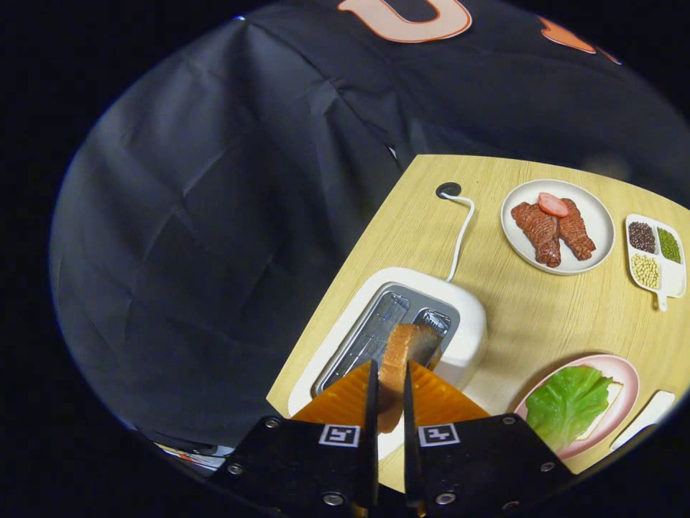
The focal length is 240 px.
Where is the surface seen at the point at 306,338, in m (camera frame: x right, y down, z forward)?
(-0.089, 0.193, 0.481)

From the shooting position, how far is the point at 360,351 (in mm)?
193

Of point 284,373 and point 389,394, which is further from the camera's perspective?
point 284,373

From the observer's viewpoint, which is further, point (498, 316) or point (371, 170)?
point (371, 170)

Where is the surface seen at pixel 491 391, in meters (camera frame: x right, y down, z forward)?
(0.181, 0.201, 0.216)

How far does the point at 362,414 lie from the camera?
7.8 centimetres

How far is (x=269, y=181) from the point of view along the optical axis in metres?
0.716

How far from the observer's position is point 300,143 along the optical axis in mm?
699

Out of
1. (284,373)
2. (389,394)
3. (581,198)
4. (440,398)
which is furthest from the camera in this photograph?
(284,373)

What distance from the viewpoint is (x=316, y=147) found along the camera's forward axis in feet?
2.372

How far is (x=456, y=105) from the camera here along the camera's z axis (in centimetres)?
48.9

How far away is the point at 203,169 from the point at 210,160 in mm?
36

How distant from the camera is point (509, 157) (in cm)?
52.6

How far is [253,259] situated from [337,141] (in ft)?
1.722

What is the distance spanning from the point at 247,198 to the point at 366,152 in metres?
0.452

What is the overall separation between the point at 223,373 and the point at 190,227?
0.558m

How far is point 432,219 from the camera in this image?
440 mm
